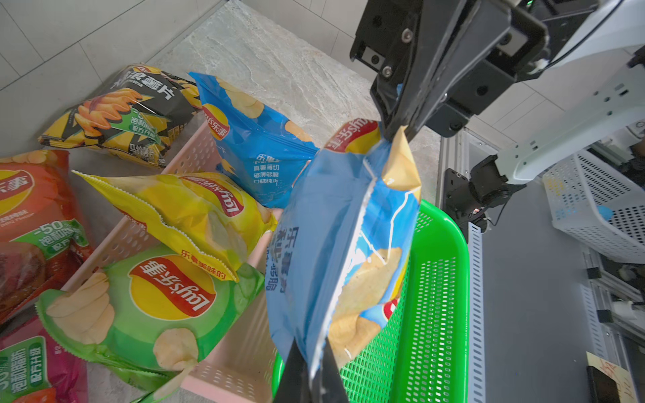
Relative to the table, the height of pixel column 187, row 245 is 15 centimetres.
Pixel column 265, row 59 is 0 centimetres above the table.
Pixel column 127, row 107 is 8 centimetres above the table.
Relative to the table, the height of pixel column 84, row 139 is 6 centimetres.
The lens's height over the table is 39 centimetres.
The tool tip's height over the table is 29 centimetres.
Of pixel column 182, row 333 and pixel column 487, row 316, pixel column 487, row 316 is lower.
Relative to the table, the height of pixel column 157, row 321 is 14 centimetres.
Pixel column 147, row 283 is 13 centimetres above the table.
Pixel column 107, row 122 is 7 centimetres above the table.
